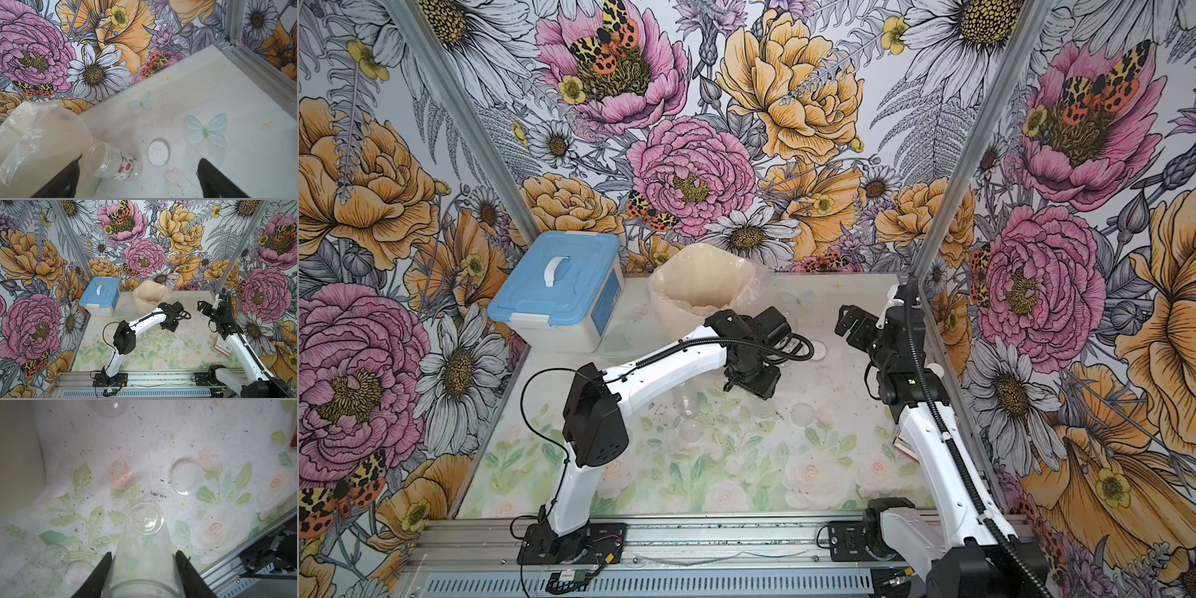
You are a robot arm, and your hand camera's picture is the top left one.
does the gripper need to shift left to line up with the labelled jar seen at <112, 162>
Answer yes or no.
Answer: yes
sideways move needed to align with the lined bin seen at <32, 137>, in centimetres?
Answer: 19.3 centimetres left, roughly.
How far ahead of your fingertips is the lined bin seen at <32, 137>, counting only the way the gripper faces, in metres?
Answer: About 0.098 metres.
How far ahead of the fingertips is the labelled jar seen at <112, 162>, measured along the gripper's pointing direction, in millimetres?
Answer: It's 102 millimetres.
